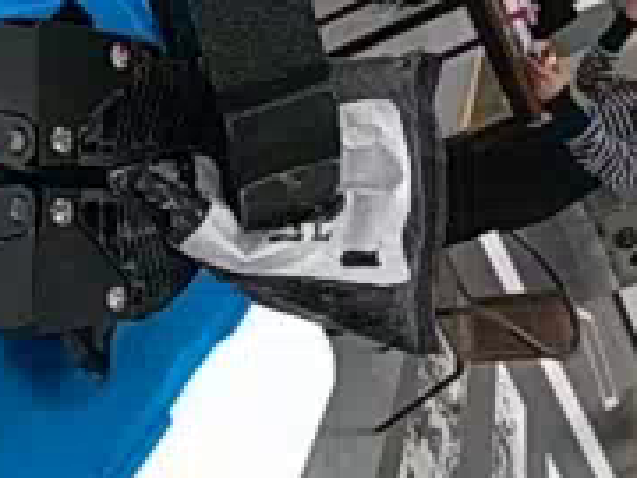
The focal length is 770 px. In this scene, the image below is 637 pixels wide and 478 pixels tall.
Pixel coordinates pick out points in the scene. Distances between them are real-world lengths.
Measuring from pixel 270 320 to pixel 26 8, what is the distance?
358 millimetres

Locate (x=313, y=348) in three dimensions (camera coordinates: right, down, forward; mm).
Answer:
(-2, 105, 772)

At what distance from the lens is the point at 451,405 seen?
134.00 inches

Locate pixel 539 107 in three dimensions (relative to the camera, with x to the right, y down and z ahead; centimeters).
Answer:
(51.9, -30.7, 173.7)

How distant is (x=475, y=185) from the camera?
190.5 centimetres

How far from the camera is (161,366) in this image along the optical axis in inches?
18.41

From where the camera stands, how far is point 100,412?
44.3 cm

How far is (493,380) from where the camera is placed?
4.135 meters

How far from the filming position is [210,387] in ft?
1.996

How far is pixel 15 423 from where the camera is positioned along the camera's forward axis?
16.81 inches

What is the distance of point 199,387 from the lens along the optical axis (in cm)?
59.7

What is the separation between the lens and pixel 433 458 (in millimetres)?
3023

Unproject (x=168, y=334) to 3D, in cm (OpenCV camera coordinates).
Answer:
(-8.9, 5.7, 50.1)
